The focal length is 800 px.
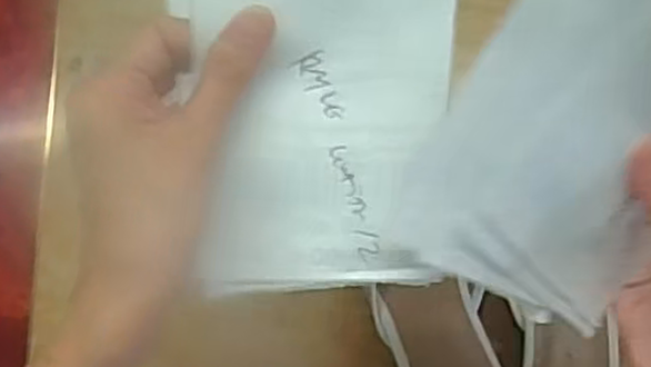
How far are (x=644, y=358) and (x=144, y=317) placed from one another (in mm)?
219

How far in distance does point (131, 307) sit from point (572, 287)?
197 mm

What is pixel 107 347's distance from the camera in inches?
10.73

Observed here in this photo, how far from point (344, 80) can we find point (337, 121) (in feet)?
0.053

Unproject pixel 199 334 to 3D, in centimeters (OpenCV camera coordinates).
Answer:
(-9.2, 11.0, 57.0)

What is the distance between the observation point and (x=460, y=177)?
31.8 centimetres

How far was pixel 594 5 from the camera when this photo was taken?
0.979 feet

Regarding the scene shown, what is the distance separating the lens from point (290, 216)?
31.9 cm

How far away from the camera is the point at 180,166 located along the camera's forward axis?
0.931 ft

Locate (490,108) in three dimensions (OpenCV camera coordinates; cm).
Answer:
(6.2, -2.8, 31.3)

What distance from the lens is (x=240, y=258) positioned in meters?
0.314

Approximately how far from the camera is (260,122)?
315 millimetres

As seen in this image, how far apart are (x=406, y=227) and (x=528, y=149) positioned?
0.056m

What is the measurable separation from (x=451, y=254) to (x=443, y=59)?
76mm

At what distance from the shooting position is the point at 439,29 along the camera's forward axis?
0.314 metres

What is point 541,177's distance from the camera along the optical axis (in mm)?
331

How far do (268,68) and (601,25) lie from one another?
12.3 centimetres

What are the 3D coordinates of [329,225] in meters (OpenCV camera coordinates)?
(0.001, 0.017, 0.322)
